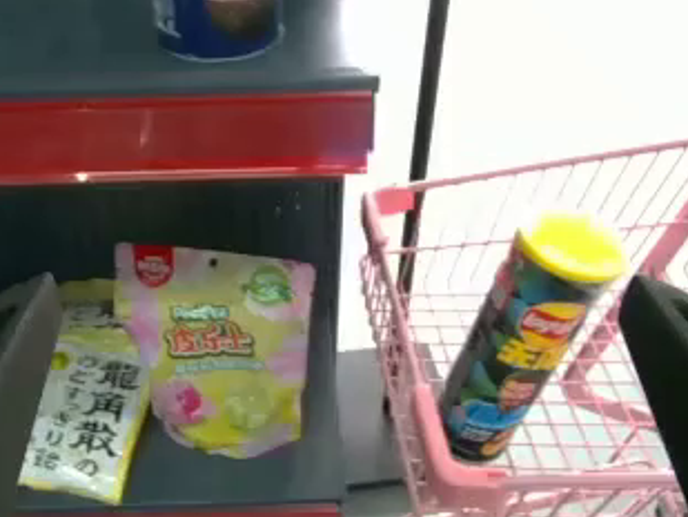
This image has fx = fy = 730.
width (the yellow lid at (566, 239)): 2.5 inches
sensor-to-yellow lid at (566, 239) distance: 17.6 inches
